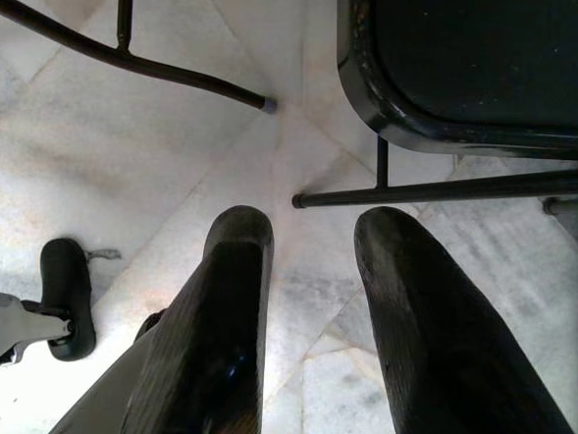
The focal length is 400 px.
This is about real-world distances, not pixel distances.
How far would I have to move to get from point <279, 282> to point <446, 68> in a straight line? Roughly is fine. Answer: Approximately 478 millimeters
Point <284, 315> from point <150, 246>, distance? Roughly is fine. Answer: Approximately 245 millimeters
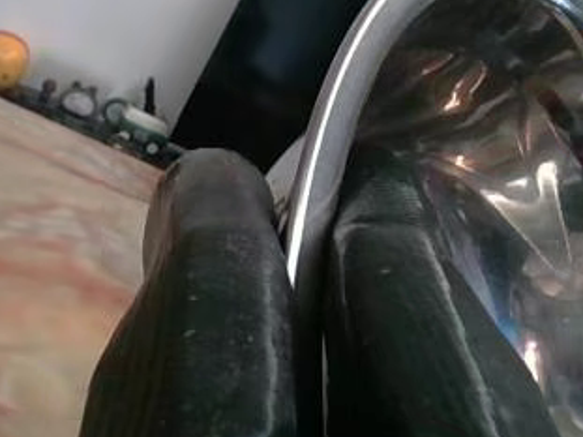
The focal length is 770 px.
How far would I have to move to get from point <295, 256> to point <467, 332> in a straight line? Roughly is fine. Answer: Approximately 21 millimeters
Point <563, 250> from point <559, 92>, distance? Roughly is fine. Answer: Approximately 40 millimeters
